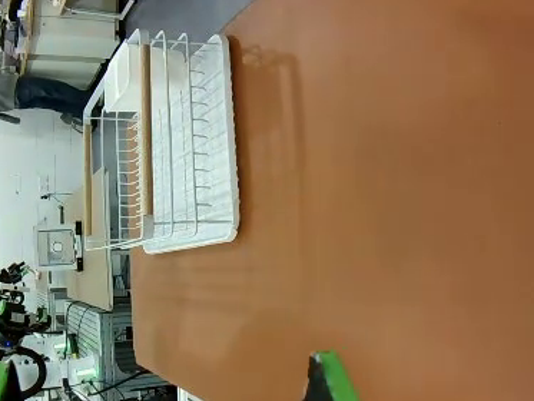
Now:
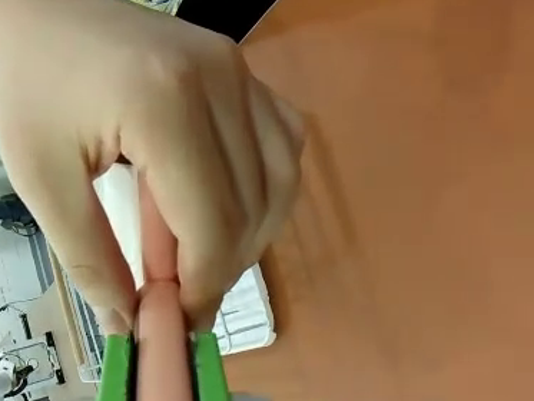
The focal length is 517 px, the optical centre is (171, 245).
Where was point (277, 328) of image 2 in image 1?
[239, 227]
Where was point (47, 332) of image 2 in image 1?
[77, 221]
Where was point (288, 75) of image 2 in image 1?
[287, 24]
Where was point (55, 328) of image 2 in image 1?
[84, 218]
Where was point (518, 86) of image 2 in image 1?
[432, 62]
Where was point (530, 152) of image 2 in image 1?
[429, 115]
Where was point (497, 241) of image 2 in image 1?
[394, 180]
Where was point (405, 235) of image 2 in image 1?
[336, 165]
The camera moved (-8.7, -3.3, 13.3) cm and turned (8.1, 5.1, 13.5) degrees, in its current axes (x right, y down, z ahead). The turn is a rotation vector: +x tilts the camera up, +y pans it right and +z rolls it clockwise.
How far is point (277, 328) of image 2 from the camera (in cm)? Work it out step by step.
In image 1: (239, 227)
Lens distortion: small
Without the rotation = (239, 227) rotated by (-8.1, -5.1, -13.5) degrees = (196, 290)
Disparity in x = 196 - 277 = -81 px
Pixels from centre = 196 - 171 = 25 px
Depth = (focal length · move right - pixels from centre · move ahead) / disparity = (517 · (-8.7) - 25 · 13.3) / (-81) = (-4497.9 - 332.5) / (-81) = -4830.4 / (-81) = 59.6 cm
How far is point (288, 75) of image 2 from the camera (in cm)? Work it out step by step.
In image 1: (287, 24)
Lens distortion: too large to triangulate
Depth ≈ 49.5 cm
